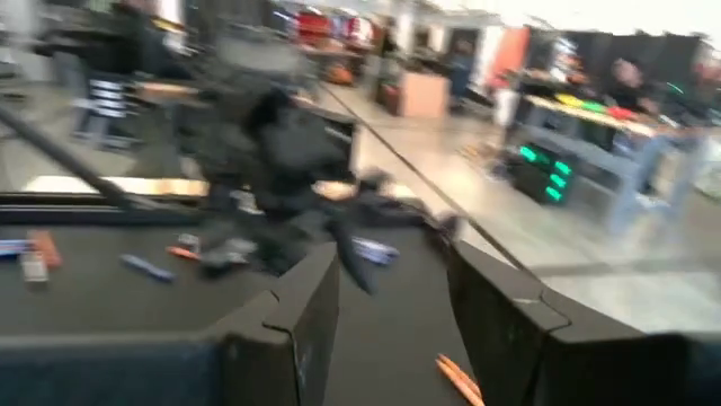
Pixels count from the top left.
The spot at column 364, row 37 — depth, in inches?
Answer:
178.3
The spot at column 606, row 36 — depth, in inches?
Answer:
127.9
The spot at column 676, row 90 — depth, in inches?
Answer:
104.3
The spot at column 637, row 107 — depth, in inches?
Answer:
111.4
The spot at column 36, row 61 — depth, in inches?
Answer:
146.0
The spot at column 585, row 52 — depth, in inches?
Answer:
133.7
